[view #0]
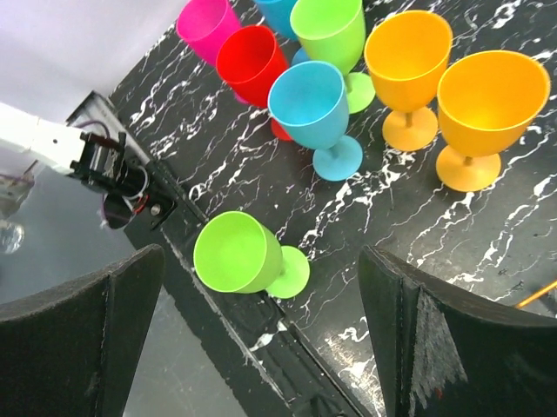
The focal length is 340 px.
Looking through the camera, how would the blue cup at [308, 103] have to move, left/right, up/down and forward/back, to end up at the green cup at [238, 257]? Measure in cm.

8.4 centimetres to the left / 18.8 centimetres down / 3.2 centimetres back.

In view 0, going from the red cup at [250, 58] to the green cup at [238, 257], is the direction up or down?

Down.

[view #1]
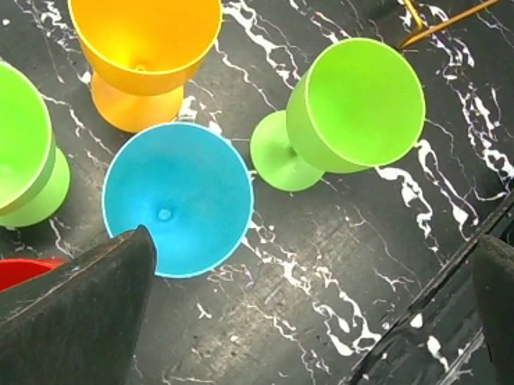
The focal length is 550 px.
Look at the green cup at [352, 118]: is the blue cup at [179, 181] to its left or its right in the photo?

Left.

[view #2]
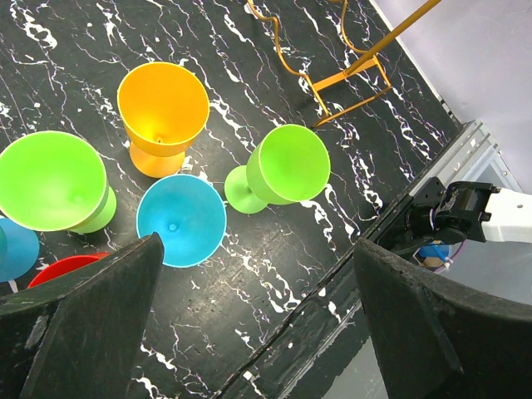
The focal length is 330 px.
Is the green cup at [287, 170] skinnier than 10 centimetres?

Yes.

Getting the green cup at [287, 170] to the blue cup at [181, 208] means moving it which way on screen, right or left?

Left.

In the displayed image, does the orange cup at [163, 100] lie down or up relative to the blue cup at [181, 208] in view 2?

Up.

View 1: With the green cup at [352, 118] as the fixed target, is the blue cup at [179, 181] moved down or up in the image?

Up.

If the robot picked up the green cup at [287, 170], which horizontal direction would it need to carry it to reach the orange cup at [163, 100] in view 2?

Left.

